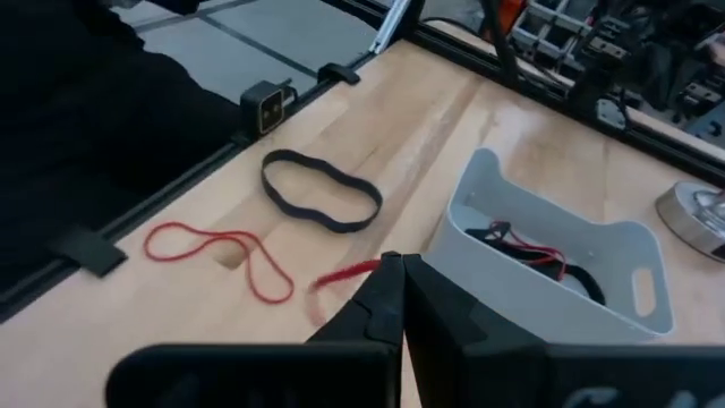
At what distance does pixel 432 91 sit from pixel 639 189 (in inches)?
13.91

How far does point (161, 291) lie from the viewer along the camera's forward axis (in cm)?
28.1

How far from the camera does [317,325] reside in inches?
11.56

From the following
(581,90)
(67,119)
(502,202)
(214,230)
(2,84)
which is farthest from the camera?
(581,90)

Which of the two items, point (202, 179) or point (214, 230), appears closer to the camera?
point (214, 230)

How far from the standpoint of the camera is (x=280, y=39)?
7.512 feet

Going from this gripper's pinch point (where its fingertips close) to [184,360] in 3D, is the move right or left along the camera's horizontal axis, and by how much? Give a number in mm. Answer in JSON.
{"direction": "left", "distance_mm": 27}

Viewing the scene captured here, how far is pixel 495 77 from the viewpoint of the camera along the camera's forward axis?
0.681 meters

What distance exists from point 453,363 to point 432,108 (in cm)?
54.1

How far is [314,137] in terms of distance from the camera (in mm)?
444

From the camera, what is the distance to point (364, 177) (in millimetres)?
421

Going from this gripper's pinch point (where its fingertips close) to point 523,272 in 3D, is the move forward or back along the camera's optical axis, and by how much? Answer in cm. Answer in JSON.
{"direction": "forward", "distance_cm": 17.2}

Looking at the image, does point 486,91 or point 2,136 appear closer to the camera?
point 2,136

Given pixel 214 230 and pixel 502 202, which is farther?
pixel 502 202

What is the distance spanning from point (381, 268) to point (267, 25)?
2.640m

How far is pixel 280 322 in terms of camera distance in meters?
0.288

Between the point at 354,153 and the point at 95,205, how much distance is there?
1.270 ft

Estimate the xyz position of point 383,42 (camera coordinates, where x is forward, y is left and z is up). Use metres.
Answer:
(0.646, -0.034, 0.291)

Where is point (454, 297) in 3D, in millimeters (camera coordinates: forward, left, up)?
(74, -18, -18)

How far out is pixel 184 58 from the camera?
189.7cm

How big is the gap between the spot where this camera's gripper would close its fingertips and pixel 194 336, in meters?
0.220

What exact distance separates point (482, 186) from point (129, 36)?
74.1cm

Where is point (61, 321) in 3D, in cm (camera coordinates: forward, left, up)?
(25.1, 21.0, -7.9)

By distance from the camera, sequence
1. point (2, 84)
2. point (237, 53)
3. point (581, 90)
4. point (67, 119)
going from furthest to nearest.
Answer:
point (237, 53) → point (581, 90) → point (67, 119) → point (2, 84)

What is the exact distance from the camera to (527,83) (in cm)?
66.6

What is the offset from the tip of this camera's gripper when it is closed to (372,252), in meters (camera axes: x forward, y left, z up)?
(0.245, 0.003, -0.025)

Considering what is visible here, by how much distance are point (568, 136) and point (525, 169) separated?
16.5cm
